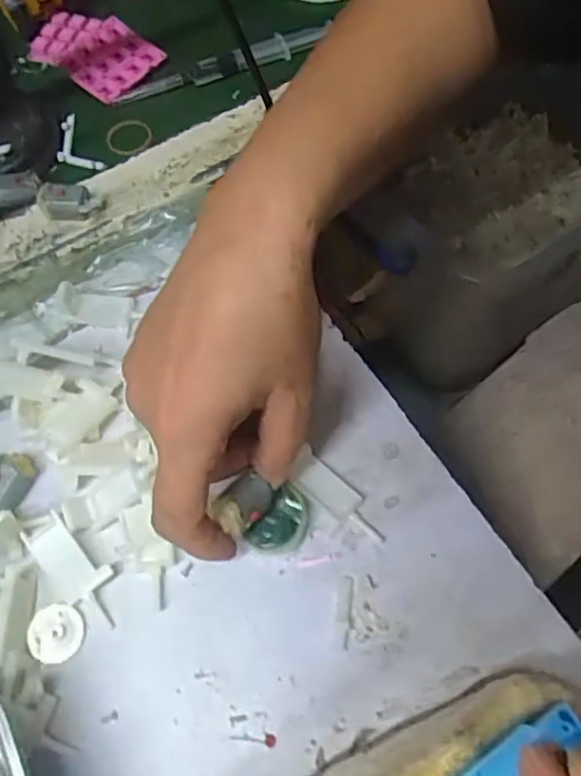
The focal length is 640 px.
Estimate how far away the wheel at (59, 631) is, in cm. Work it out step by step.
Edge pixels: (56, 603), (56, 666)
Real span ≈ 2.7 cm
Span in pixels = 666 − 603 = 63 px
Distance from the camera = focal length × real span ÷ span in pixels = 640 × 2.7 ÷ 63 = 27.4 cm
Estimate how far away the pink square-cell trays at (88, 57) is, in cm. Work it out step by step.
Edge pixels: (45, 22), (144, 80)
Real span ≈ 8.1 cm
Span in pixels = √((144 − 45)² + (80 − 22)²) = 115 px
Distance from the camera = focal length × real span ÷ span in pixels = 640 × 8.1 ÷ 115 = 45.1 cm
